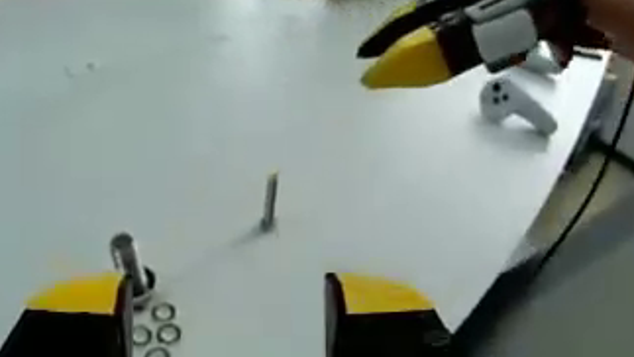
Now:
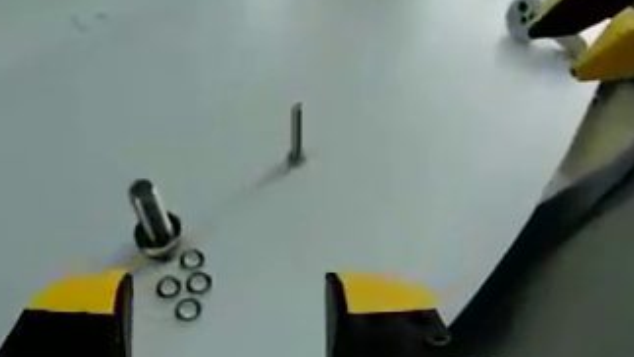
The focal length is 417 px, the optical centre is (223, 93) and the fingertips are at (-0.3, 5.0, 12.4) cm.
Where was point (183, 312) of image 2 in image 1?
out of view
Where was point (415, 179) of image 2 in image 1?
[383, 246]
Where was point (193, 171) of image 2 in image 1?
[169, 226]
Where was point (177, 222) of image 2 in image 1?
[152, 276]
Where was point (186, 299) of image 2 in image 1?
[155, 348]
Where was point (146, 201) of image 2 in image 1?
[125, 253]
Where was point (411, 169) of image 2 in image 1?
[380, 237]
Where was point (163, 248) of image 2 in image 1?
[138, 298]
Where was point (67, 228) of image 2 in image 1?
[44, 269]
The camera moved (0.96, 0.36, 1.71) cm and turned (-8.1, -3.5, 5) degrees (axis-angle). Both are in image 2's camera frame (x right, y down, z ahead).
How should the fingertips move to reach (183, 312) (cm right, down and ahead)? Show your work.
Same point in image 1: out of view, so can't triangulate
Depth by eye ≈ 25.2 cm
Right of the camera ≈ -2.7 cm
Down from the camera ≈ 14.8 cm
From the fingertips = (right, down, depth) - fingertips = (-2.7, 14.8, 25.2) - (-0.3, 5.0, 12.4) = (-2.4, 9.8, 12.8) cm
Between the fingers? no
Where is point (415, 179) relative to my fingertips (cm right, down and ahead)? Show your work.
Same point in image 1: (383, 246)
Lens distortion: too large to triangulate
Depth by eye ≈ 31.9 cm
Right of the camera ≈ 16.1 cm
Down from the camera ≈ 7.3 cm
From the fingertips = (right, down, depth) - fingertips = (16.1, 7.3, 31.9) - (-0.3, 5.0, 12.4) = (16.4, 2.3, 19.5) cm
Between the fingers? no
